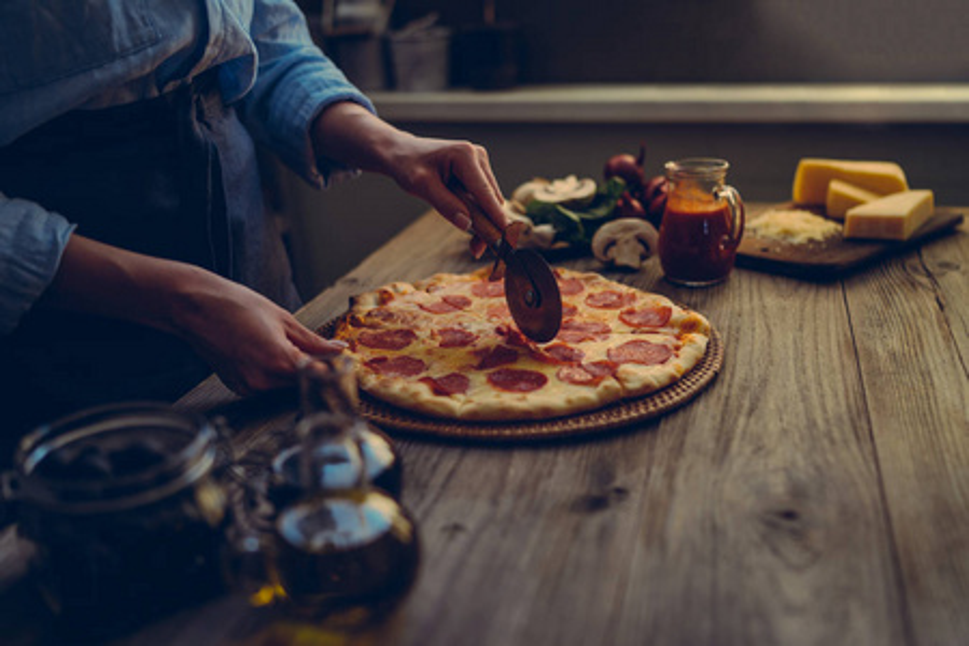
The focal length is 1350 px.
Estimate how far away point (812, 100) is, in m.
1.910
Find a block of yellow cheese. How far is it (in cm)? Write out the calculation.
Pixel: (847, 173)
Opposite edges: (795, 179), (903, 175)
Span in the image = √((903 − 795)² + (179 − 175)²) = 108 px
True span ≈ 12.2 cm
Distance = focal length × true span ÷ span in the image = 1350 × 12.2 ÷ 108 = 152.5 cm
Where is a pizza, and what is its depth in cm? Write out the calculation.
Pixel: (498, 360)
Opposite edges: (334, 334), (705, 347)
Span in the image = √((705 − 334)² + (347 − 334)²) = 371 px
True span ≈ 31.6 cm
Distance = focal length × true span ÷ span in the image = 1350 × 31.6 ÷ 371 = 115.0 cm
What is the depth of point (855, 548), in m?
0.886
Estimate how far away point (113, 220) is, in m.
1.181
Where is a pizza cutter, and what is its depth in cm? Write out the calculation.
Pixel: (520, 276)
Opposite edges: (461, 190), (554, 336)
Span in the image = √((554 − 461)² + (336 − 190)²) = 173 px
True span ≈ 14.9 cm
Distance = focal length × true span ÷ span in the image = 1350 × 14.9 ÷ 173 = 116.3 cm
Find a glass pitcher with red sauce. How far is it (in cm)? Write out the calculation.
Pixel: (700, 222)
Opposite edges: (696, 285), (700, 158)
Span in the image = √((700 − 696)² + (285 − 158)²) = 127 px
True span ≈ 12.3 cm
Distance = focal length × true span ÷ span in the image = 1350 × 12.3 ÷ 127 = 130.7 cm
